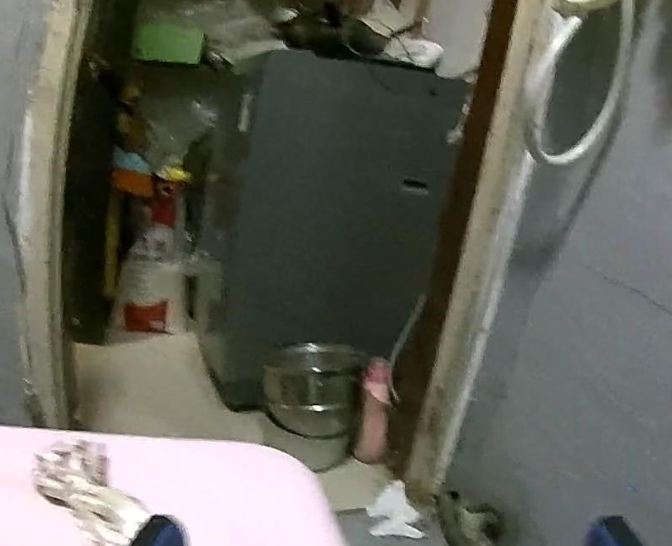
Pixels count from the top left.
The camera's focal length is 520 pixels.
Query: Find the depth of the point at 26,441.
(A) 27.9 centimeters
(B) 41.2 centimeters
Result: (A) 27.9 centimeters
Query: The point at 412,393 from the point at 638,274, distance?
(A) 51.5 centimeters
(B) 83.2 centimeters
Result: (A) 51.5 centimeters
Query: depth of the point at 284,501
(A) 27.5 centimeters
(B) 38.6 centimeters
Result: (A) 27.5 centimeters
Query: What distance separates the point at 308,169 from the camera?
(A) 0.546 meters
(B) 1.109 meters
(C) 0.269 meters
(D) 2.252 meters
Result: (B) 1.109 meters
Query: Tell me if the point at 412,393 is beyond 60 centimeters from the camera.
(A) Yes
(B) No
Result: (A) Yes
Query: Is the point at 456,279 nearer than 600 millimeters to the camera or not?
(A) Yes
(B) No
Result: (B) No
